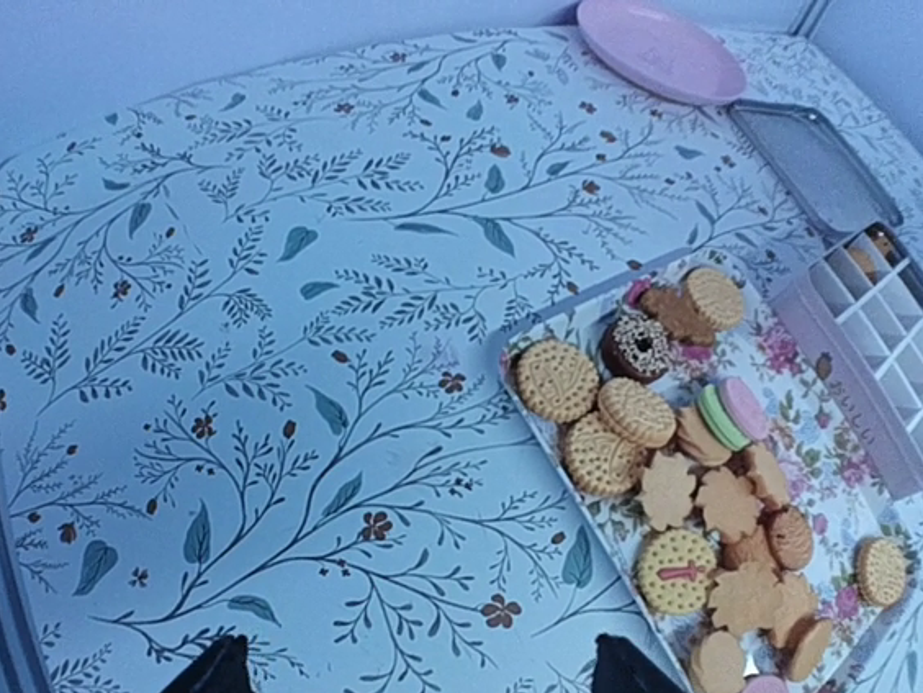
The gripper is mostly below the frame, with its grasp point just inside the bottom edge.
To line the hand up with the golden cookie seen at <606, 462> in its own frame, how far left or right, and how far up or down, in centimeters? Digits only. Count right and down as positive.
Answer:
[9.7, 7.2]
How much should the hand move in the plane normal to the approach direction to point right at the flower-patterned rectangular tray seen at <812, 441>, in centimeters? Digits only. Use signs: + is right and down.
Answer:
[26.6, 8.3]
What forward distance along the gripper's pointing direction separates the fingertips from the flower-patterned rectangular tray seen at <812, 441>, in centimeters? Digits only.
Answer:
20.7
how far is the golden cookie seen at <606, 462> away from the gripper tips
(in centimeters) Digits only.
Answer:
21.4
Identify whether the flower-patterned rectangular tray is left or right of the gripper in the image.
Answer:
right
